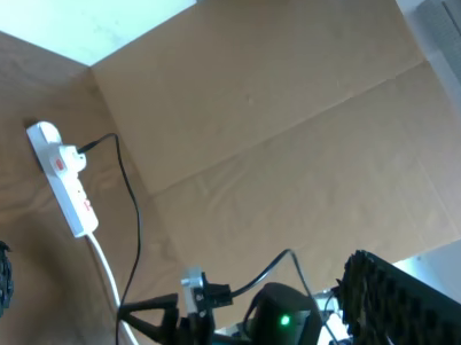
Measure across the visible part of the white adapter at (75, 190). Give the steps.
Real size ≈ 20.5 cm
Edges: (44, 122), (94, 229)
Size in the image = sqrt((94 - 44)^2 + (229 - 122)^2) = 118 px
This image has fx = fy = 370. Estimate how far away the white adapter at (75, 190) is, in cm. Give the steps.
Distance from the camera = focal length * real size / size in the image = 370 * 20.5 / 118 = 64.3 cm
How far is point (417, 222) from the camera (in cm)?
87.6
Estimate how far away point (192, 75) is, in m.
1.00
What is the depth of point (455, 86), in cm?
279.8
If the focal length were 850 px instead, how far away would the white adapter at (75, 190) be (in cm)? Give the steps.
Distance from the camera = focal length * real size / size in the image = 850 * 20.5 / 118 = 147.7 cm
